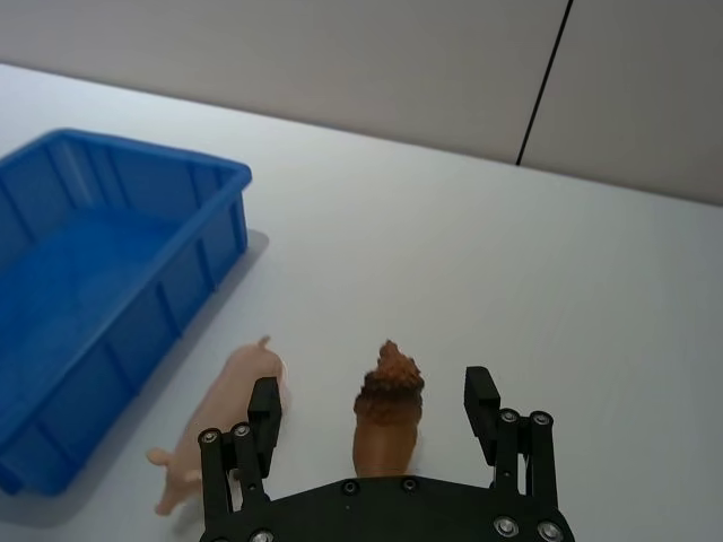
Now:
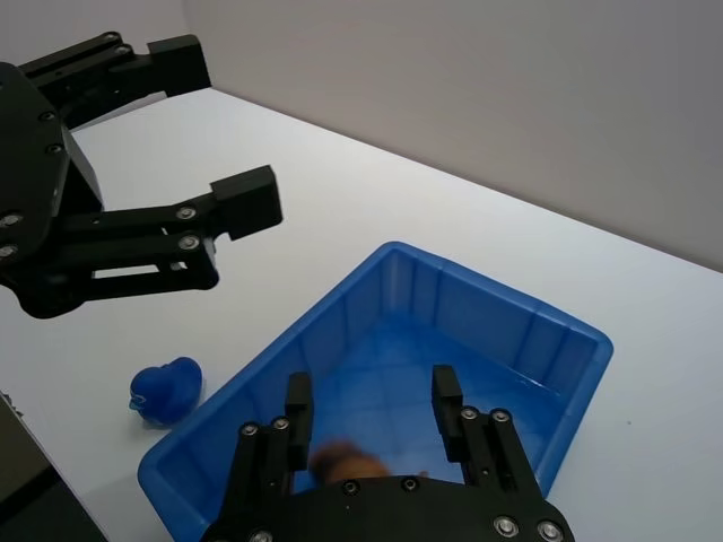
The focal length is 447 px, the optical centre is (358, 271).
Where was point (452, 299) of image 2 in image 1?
[129, 173]
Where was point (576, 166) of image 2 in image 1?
[267, 68]
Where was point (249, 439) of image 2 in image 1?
on the gripper
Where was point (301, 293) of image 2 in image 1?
out of view
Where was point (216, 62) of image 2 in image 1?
out of view
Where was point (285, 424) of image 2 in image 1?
on the gripper
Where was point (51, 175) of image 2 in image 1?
out of view
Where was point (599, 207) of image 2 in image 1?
[297, 103]
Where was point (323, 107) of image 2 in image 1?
[27, 49]
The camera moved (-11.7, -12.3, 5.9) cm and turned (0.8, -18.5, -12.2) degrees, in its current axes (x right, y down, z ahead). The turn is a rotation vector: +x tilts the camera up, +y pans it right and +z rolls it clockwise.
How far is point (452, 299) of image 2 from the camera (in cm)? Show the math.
Same point in image 1: (129, 173)
Lens distortion: small
With the camera's turn undone = (129, 173) rotated by (-0.8, 18.5, 12.2) degrees = (312, 161)
Disparity in x = 312 − 452 = -140 px
Pixels from centre = 312 − 358 = -46 px
Depth = (focal length × move right − pixels from centre × move ahead) ÷ disparity = (447 × (-11.7) − (-46) × 5.9) ÷ (-140) = (-5229.9 − (-271.4)) ÷ (-140) = -4958.5 ÷ (-140) = 35.4 cm
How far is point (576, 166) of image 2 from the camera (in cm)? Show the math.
Same point in image 1: (267, 68)
Lens distortion: small
With the camera's turn undone = (267, 68) rotated by (-0.8, 18.5, 12.2) degrees = (456, 76)
Disparity in x = 456 − 576 = -120 px
Pixels from centre = 456 − 358 = 98 px
Depth = (focal length × move right − pixels from centre × move ahead) ÷ disparity = (447 × (-11.7) − 98 × 5.9) ÷ (-120) = (-5229.9 − 578.2) ÷ (-120) = -5808.1 ÷ (-120) = 48.4 cm
